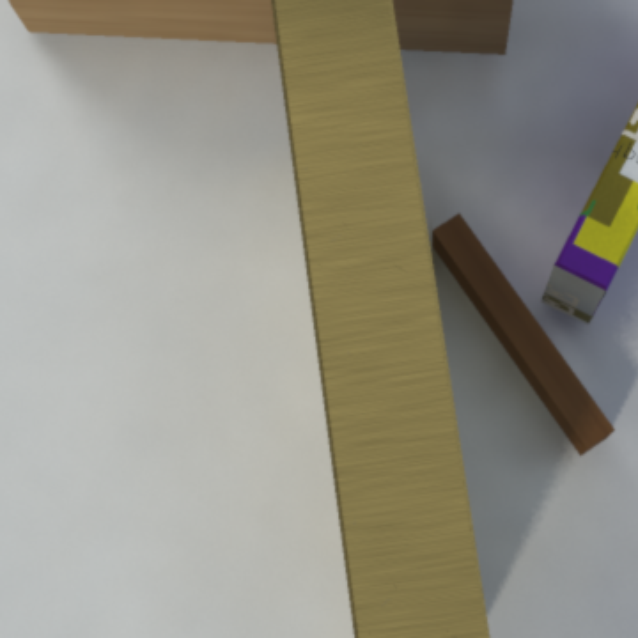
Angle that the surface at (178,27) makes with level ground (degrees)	90
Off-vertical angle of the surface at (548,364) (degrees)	90
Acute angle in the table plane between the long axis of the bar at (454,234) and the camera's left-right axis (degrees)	57
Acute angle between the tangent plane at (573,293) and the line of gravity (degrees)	0
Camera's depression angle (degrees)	76
